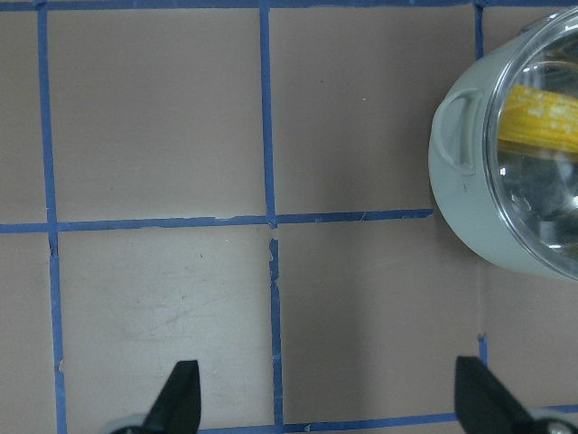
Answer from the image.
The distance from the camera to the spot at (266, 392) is 47.2 cm.
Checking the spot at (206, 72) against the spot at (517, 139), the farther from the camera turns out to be the spot at (206, 72).
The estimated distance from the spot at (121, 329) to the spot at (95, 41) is 31.6 cm.
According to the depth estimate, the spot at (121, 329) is 46.2 cm from the camera.
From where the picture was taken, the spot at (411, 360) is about 48.0 cm away.
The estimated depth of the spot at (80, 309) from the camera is 45.9 cm.
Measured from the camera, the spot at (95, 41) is 45.3 cm away.
